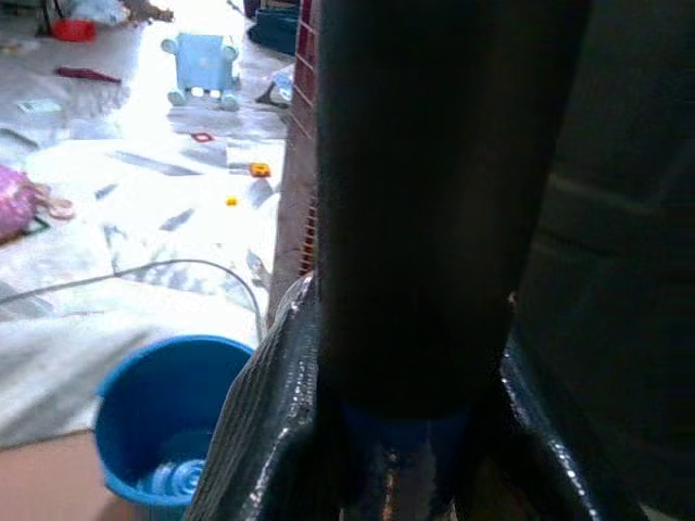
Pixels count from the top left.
How much farther into the scene does the spot at pixel [53, 276] lie than the spot at pixel [432, 448]?
1026 mm
Checking: how far is the spot at pixel [505, 385] from the spot at pixel [293, 233]?
786 mm
What's the depth of the spot at pixel [332, 366] in this frame?
61 mm
Where along the depth axis is the spot at pixel [40, 315], counting from the camera?
994 mm
So is the spot at pixel [505, 385] further from the camera than 80 mm, would you say? Write 1 for yes and 0 for no.
0
how far is it the spot at pixel [53, 276] to the spot at pixel [432, 448]
1260 mm
